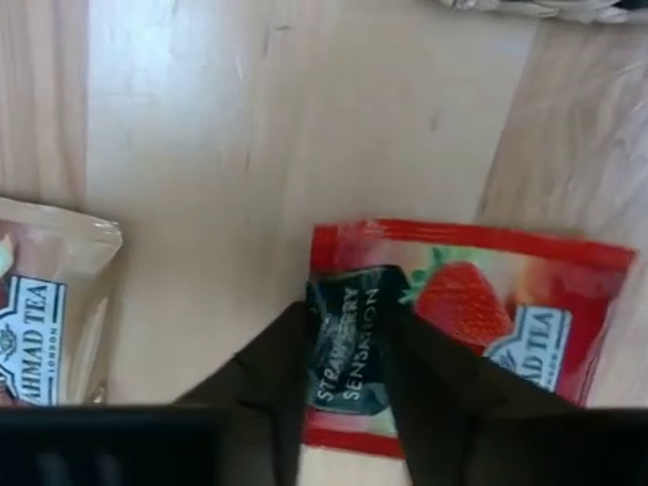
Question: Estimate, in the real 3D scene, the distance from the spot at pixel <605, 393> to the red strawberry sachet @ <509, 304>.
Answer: Approx. 1.9 inches.

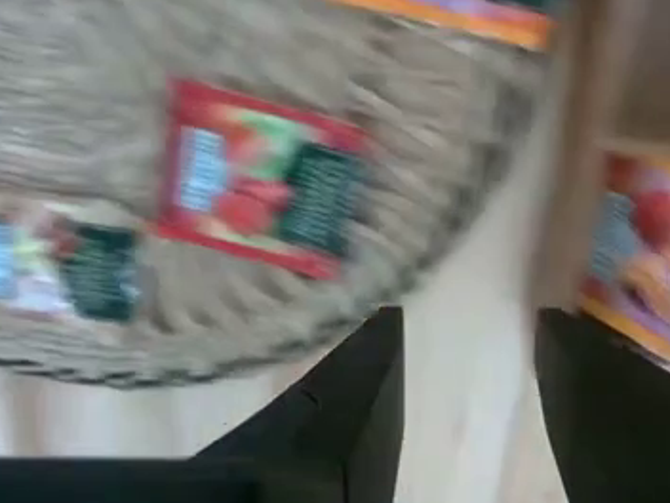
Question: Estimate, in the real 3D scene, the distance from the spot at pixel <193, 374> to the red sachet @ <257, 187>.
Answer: Approx. 3.8 inches.

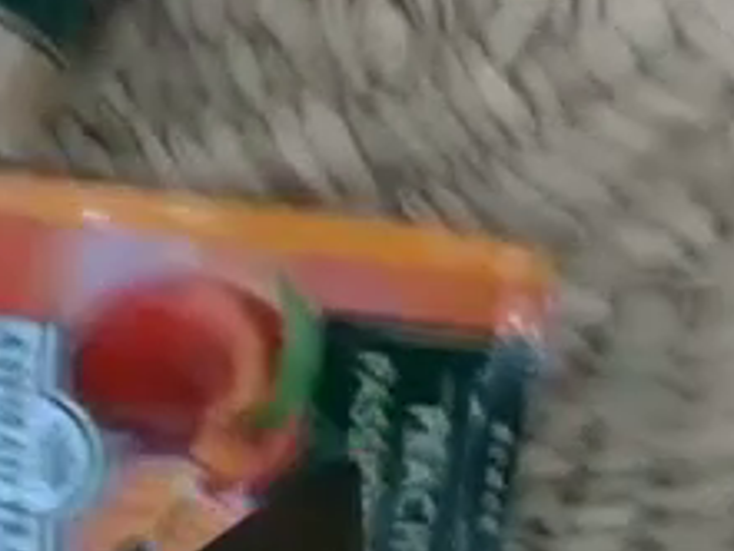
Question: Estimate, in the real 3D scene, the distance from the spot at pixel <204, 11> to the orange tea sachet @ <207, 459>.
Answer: Approx. 2.0 inches.

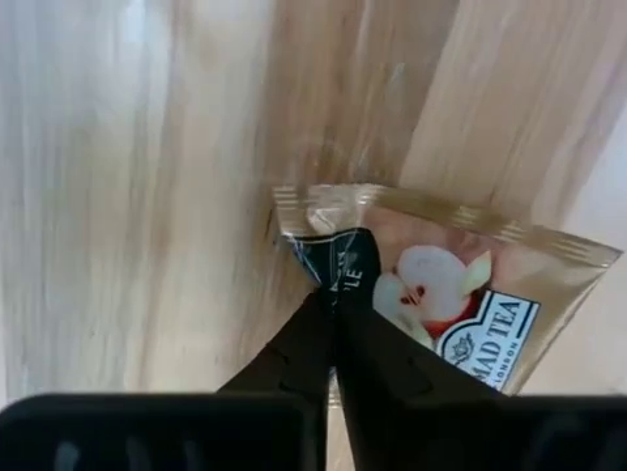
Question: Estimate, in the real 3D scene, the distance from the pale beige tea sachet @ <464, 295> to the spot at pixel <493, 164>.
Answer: Approx. 1.1 inches.

